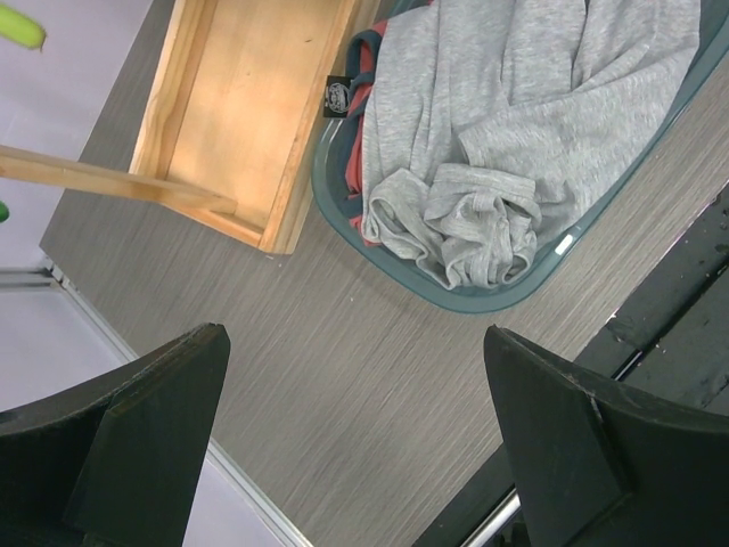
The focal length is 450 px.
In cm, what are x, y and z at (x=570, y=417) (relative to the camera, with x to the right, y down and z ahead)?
(4.1, 2.8, 8.9)

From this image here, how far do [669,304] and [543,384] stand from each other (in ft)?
1.25

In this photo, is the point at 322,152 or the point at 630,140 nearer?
the point at 630,140

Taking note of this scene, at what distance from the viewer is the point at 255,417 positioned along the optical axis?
559 millimetres

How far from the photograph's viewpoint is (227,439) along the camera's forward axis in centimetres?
57.6

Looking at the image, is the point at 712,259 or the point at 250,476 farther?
the point at 250,476

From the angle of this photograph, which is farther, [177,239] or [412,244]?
[177,239]

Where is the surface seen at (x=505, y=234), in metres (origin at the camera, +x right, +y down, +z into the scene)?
(0.114, -0.034, 0.365)

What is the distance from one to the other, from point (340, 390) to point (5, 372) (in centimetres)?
43.7

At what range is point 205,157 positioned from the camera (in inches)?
22.64

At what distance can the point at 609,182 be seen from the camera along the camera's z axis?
1.097 feet

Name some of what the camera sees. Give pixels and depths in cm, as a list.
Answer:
- teal basin [500, 298]: 37.5 cm

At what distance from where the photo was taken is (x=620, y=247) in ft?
1.34

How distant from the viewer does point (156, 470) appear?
0.10m

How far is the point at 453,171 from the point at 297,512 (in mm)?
442

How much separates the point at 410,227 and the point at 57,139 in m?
0.56

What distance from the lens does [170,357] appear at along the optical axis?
0.11 metres

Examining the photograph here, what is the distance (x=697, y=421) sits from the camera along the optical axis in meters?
0.07
